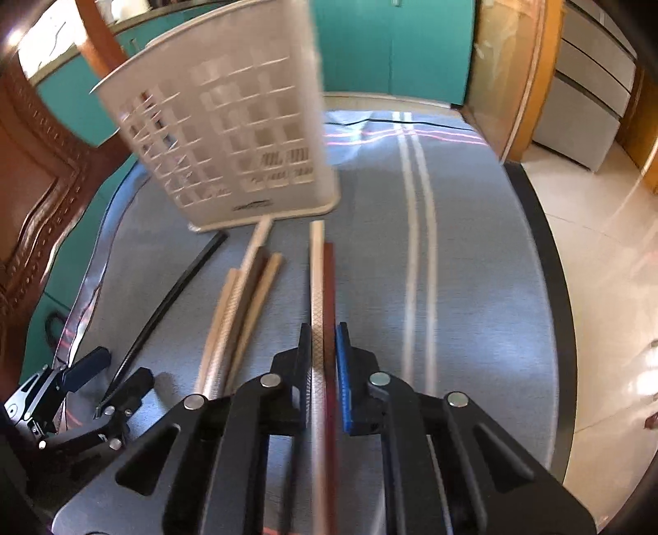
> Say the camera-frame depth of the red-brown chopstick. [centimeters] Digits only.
14.1
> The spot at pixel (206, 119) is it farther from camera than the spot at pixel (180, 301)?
No.
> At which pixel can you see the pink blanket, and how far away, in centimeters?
No pink blanket visible.
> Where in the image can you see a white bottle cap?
No white bottle cap in view.
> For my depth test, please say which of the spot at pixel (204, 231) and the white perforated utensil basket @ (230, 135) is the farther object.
spot at pixel (204, 231)
